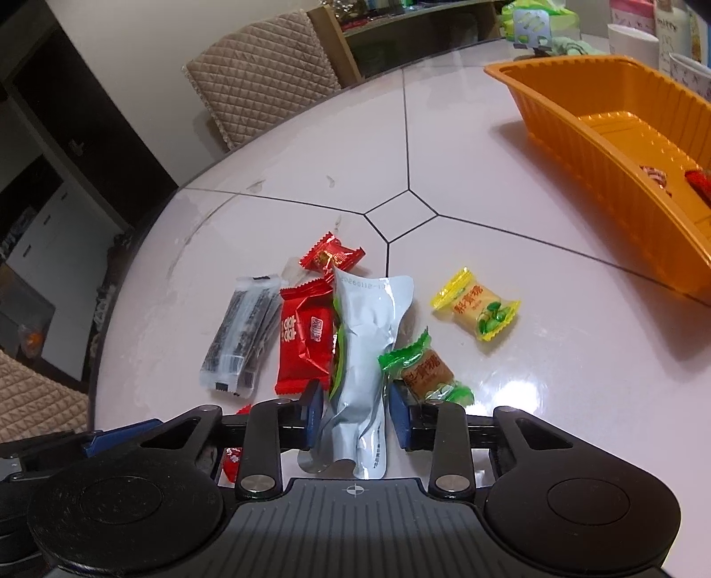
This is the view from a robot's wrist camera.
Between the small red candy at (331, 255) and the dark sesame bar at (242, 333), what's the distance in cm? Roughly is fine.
Approx. 8 cm.

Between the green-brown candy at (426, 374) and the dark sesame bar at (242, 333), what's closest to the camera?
The green-brown candy.

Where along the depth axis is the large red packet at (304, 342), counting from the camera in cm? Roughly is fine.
Approx. 18 cm.

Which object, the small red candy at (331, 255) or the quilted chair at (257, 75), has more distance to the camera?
The quilted chair.

